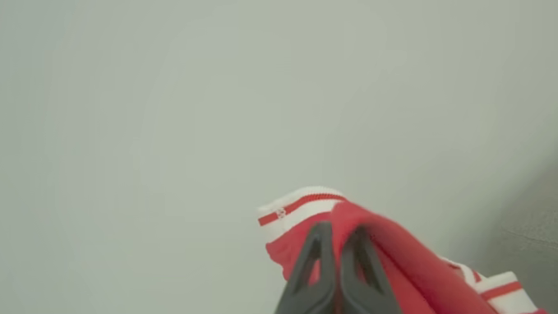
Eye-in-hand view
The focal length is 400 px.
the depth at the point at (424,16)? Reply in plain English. It's about 0.569 m away.
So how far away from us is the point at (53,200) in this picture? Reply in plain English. I'd say 0.393 m.
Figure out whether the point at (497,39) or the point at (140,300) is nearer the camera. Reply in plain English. That's the point at (140,300).
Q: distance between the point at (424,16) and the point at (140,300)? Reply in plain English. About 0.520 m, straight-line.
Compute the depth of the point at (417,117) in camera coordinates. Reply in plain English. 0.582 m or so.
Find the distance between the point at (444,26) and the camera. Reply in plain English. About 0.588 m.
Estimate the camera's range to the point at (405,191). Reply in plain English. About 0.582 m.
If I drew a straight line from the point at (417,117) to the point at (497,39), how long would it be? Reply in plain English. The distance is about 0.229 m.
